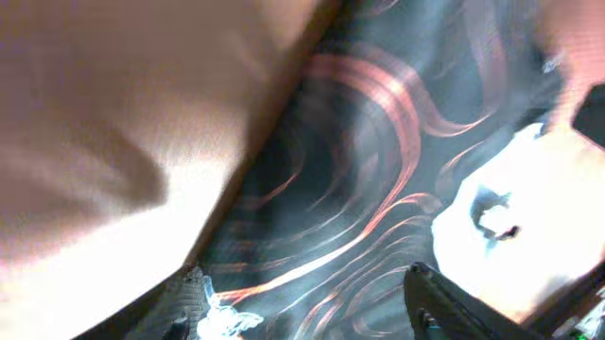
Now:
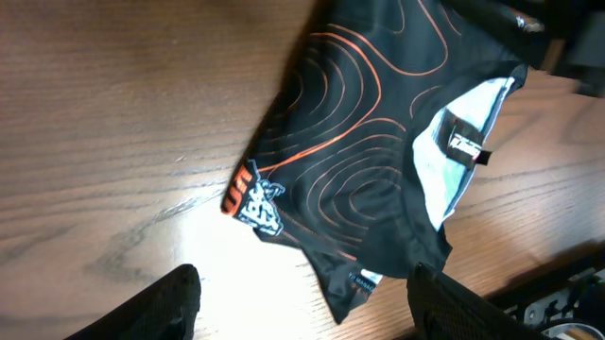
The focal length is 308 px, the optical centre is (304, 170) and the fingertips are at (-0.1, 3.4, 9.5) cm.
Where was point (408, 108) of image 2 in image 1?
[445, 173]
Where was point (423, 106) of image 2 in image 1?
[460, 166]
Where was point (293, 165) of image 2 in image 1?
[280, 289]
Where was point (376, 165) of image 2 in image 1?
[399, 266]
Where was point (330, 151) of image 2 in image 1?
[339, 264]
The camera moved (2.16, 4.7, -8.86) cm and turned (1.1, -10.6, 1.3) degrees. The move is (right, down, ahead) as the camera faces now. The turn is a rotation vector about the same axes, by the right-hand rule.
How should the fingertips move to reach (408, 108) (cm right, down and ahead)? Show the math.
Match in image 1: (445, 173)
Lens distortion: small
Corrected for the turn = (445, 173) rotated by (-1.1, 10.6, -1.3) degrees = (521, 175)
Shift in x = 521 - 408 = 113 px
Pixels from centre = 521 - 304 = 217 px
Depth = (focal length * move right - pixels from centre * move ahead) / shift = (308 * 2.16 - 217 * (-8.86)) / 113 = (665.28 - (-1922.62)) / 113 = 2587.9 / 113 = 22.9 cm
Right of the camera = (x - centre x) * depth / focal length = (408 - 304) * 22.9 / 308 = 7.7 cm
Down from the camera = (y - centre y) * depth / focal length = (108 - 170) * 22.9 / 308 = -4.6 cm
Offset = (right, down, depth) - fingertips = (7.7, -4.6, 22.9) - (-0.1, 3.4, 9.5) = (7.8, -8.0, 13.4) cm
Between the fingers? no
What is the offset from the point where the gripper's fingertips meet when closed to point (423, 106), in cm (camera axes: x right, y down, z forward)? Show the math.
Match in image 1: (460, 166)
Lens distortion: small
Corrected for the turn = (460, 166) rotated by (-1.1, 10.6, -1.3) degrees = (540, 167)
Shift in x = 540 - 423 = 117 px
Pixels from centre = 540 - 304 = 236 px
Depth = (focal length * move right - pixels from centre * move ahead) / shift = (308 * 2.16 - 236 * (-8.86)) / 117 = (665.28 - (-2090.96)) / 117 = 2756.24 / 117 = 23.6 cm
Right of the camera = (x - centre x) * depth / focal length = (423 - 304) * 23.6 / 308 = 9.1 cm
Down from the camera = (y - centre y) * depth / focal length = (106 - 170) * 23.6 / 308 = -4.9 cm
Offset = (right, down, depth) - fingertips = (9.1, -4.9, 23.6) - (-0.1, 3.4, 9.5) = (9.2, -8.3, 14.1) cm
Between the fingers? no
